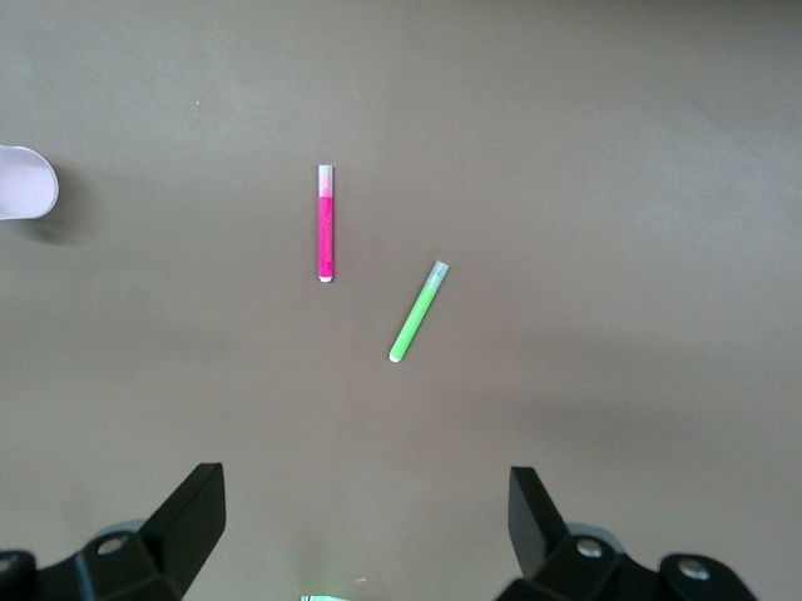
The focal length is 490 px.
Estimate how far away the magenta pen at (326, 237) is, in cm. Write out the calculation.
Actual size ≈ 13.1 cm
Opposite edges: (326, 165), (326, 282)
Apparent size = 282 − 165 = 117 px
Depth = focal length × actual size ÷ apparent size = 490 × 13.1 ÷ 117 = 54.9 cm
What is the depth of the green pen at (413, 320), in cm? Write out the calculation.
Actual size ≈ 13.3 cm
Opposite edges: (392, 361), (443, 263)
Apparent size = √((443 − 392)² + (361 − 263)²) = 110 px
Depth = focal length × actual size ÷ apparent size = 490 × 13.3 ÷ 110 = 59.2 cm
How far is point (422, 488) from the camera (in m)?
0.630
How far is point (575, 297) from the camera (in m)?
0.569
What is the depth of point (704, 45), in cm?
50.8
